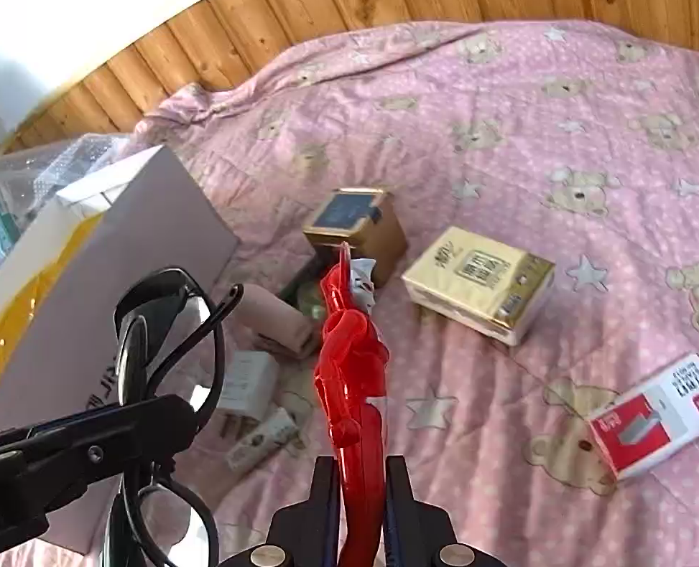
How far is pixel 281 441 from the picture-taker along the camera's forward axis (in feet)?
0.797

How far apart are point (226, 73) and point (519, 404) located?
0.676 metres

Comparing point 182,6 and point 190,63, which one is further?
point 190,63

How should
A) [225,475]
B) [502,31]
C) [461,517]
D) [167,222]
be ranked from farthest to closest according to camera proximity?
1. [502,31]
2. [167,222]
3. [225,475]
4. [461,517]

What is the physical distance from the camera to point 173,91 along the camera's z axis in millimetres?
711

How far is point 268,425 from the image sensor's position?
0.250 m

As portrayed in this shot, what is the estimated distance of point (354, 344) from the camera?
116 millimetres

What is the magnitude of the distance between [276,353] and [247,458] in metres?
0.079

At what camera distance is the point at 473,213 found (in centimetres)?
31.4

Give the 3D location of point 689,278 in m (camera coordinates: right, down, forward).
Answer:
(0.203, -0.012, 0.210)

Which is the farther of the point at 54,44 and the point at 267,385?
the point at 54,44

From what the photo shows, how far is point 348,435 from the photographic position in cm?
10.6

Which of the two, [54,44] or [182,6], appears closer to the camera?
[182,6]

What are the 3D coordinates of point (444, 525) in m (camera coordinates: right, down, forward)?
(0.021, 0.051, 0.084)

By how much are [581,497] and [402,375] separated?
0.119m

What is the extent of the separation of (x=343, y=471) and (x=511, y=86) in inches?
17.68

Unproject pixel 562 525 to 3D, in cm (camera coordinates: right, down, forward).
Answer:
(9.6, 10.4, 15.9)

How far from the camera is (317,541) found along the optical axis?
0.255ft

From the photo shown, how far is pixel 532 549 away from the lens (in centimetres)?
15.7

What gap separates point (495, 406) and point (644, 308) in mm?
106

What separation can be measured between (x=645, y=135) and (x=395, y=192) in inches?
9.06

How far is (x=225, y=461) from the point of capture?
0.250m

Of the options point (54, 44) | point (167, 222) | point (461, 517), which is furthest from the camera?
point (54, 44)
